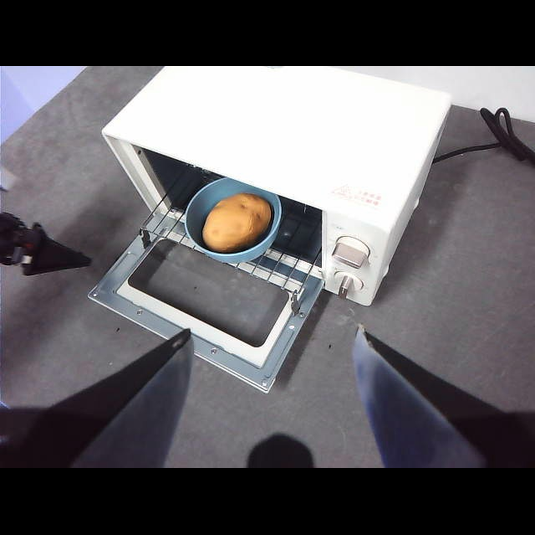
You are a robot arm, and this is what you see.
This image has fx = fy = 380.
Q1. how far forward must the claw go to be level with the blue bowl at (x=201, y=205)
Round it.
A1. 0.35 meters

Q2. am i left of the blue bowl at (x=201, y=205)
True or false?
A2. false

